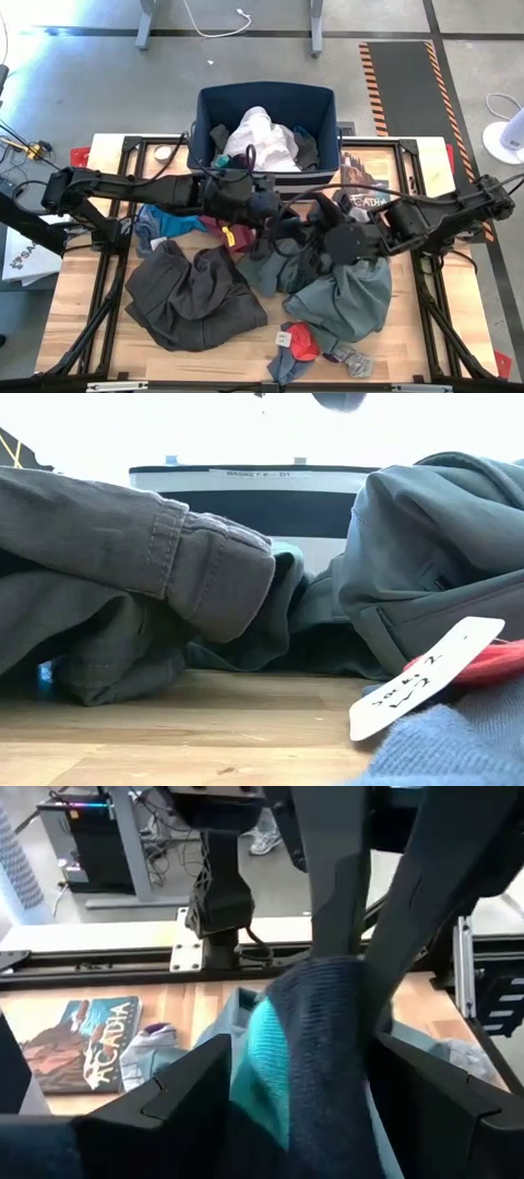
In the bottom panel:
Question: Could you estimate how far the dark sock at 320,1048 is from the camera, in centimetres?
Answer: 8.4

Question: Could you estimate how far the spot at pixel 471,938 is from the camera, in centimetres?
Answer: 52.4

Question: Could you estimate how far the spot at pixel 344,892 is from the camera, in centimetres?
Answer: 9.0

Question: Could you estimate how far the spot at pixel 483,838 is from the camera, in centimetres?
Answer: 7.7

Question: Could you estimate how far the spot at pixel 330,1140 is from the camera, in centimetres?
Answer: 7.9

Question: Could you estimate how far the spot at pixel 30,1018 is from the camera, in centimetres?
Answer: 51.0

